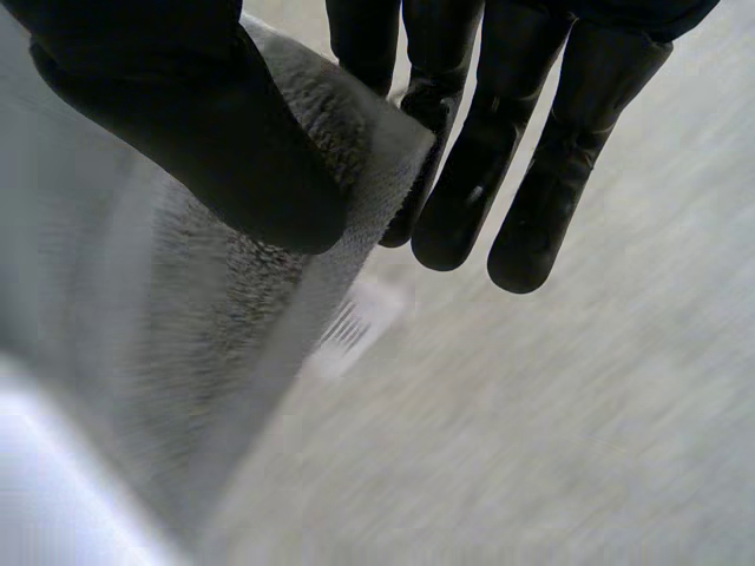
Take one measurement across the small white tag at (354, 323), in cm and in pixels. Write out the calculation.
True span ≈ 14.8 cm
Edges: (313, 368), (390, 286)
Apparent span = √((390 - 313)² + (368 - 286)²) = 112 px
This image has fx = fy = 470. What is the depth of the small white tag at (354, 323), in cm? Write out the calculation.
Distance = focal length × true span / apparent span = 470 × 14.8 / 112 = 62.1 cm
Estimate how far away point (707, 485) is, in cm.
52.3
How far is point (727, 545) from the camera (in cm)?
50.9
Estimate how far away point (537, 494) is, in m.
0.546
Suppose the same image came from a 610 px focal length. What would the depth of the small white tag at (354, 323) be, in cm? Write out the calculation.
Distance = focal length × true span / apparent span = 610 × 14.8 / 112 = 80.6 cm
